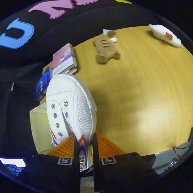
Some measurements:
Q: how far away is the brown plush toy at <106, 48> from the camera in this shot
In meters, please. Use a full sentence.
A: The z-distance from the camera to the brown plush toy at <106, 48> is 0.358 meters.
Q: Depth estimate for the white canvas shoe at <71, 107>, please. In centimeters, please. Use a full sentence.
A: The estimated depth of the white canvas shoe at <71, 107> from the camera is 11.8 centimeters.
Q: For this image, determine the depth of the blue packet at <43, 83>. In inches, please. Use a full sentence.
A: The blue packet at <43, 83> appears at a camera distance of 21.7 inches.
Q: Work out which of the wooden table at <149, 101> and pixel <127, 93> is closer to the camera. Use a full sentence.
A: Of pixel <127, 93> and the wooden table at <149, 101>, the one nearer the lens is the wooden table at <149, 101>.
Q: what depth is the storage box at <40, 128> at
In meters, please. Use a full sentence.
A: Along the camera's viewing axis, the storage box at <40, 128> is 0.377 meters out.
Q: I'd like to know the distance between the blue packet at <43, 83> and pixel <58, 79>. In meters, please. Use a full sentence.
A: From the blue packet at <43, 83> to pixel <58, 79> it is 0.533 meters.
